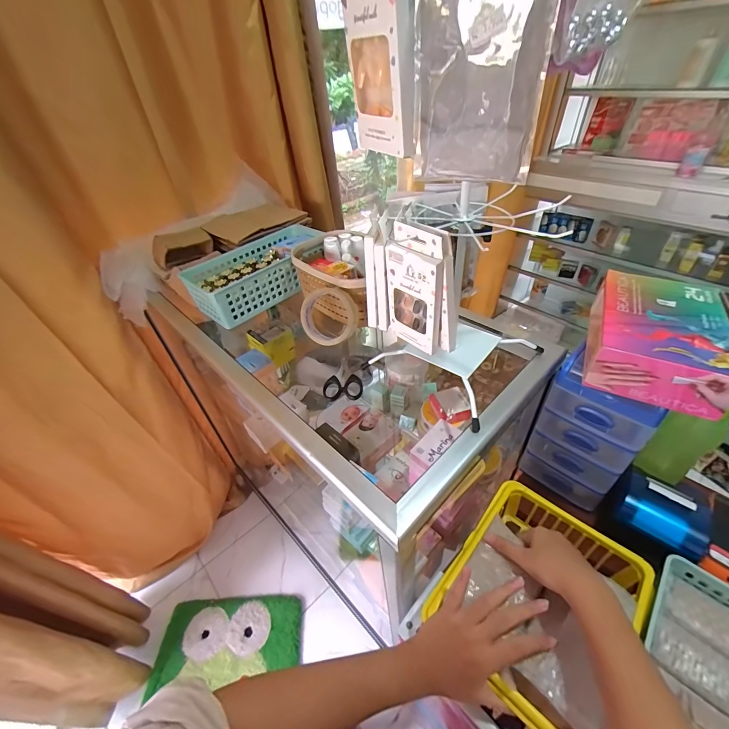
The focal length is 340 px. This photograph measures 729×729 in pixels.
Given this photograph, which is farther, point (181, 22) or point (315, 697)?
point (181, 22)

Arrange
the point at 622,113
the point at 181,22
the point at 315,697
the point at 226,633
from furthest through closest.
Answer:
1. the point at 622,113
2. the point at 226,633
3. the point at 181,22
4. the point at 315,697

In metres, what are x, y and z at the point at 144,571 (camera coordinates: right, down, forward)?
(-0.822, 0.775, 1.279)

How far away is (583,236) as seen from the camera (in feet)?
5.063

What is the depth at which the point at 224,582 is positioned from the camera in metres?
1.279

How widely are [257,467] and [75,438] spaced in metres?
0.639

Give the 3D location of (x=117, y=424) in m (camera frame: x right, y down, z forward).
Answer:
(-0.770, 0.187, 1.063)

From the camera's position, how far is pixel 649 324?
431 mm

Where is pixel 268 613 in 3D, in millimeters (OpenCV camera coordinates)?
(-329, 856, 1173)

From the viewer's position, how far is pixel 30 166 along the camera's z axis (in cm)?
56.2

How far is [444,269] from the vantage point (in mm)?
345

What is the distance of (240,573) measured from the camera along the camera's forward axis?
50.89 inches

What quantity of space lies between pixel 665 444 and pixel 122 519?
1.553m

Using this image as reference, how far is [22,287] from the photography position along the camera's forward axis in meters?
0.649

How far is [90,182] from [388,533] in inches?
34.00

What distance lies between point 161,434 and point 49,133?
0.859 m

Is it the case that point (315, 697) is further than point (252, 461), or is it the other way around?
point (252, 461)

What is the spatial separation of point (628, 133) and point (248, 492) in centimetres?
230.3

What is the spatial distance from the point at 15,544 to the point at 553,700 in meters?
1.333

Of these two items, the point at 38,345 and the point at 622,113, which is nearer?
the point at 38,345

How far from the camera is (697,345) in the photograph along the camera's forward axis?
1.297 feet

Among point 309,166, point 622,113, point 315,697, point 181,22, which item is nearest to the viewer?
point 315,697

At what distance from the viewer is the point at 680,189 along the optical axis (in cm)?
119.0
